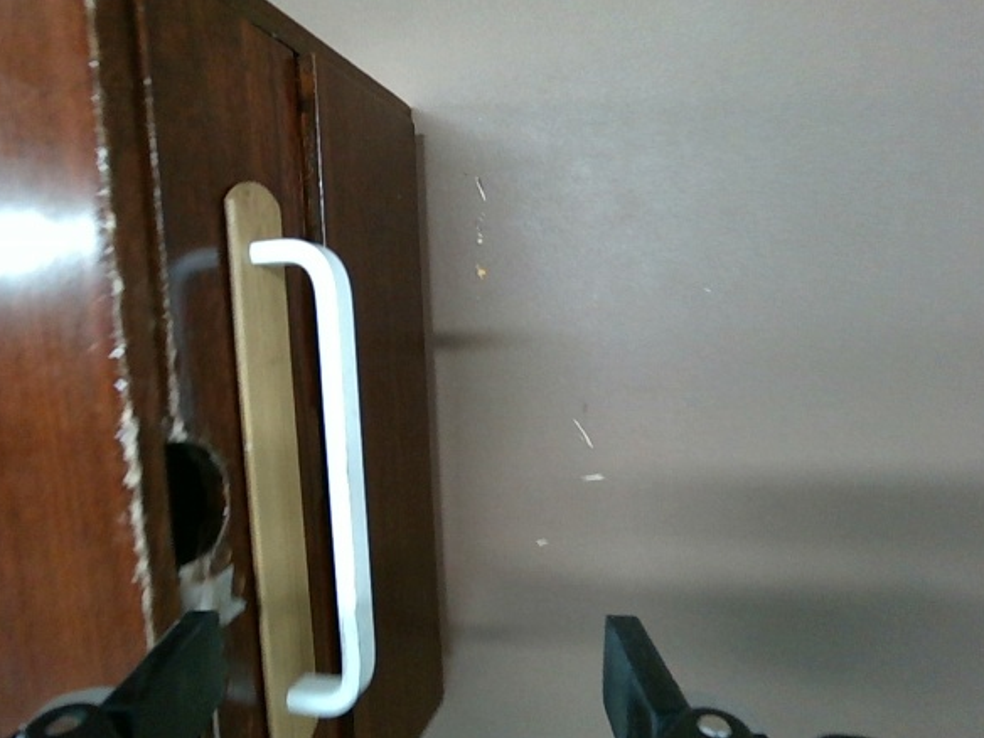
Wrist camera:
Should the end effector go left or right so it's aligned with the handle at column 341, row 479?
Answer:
Left.
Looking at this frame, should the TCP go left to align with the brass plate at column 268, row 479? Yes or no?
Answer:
Yes.
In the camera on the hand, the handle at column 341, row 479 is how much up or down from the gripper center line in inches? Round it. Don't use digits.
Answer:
One inch up.
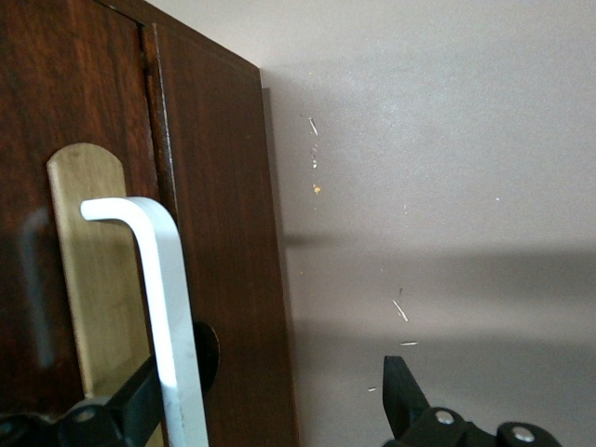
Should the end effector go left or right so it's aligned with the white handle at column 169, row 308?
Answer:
Left.
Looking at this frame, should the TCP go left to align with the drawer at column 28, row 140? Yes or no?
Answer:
Yes.
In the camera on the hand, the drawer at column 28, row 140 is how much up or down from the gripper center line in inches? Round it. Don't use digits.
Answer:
Four inches up.
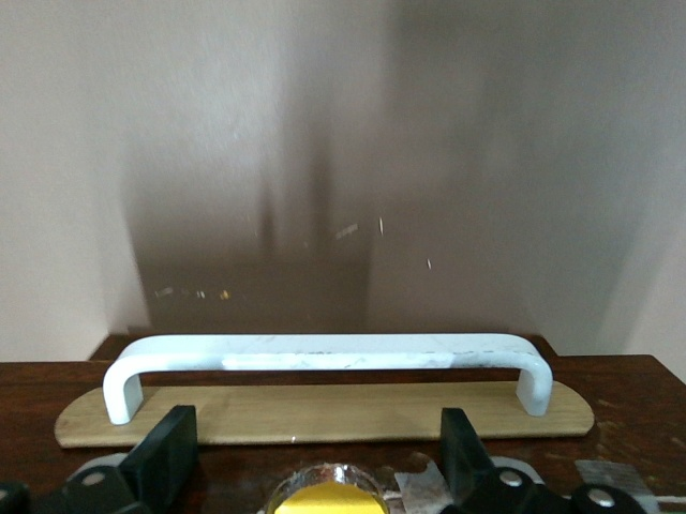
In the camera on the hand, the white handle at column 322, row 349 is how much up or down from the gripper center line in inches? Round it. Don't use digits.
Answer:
One inch up.
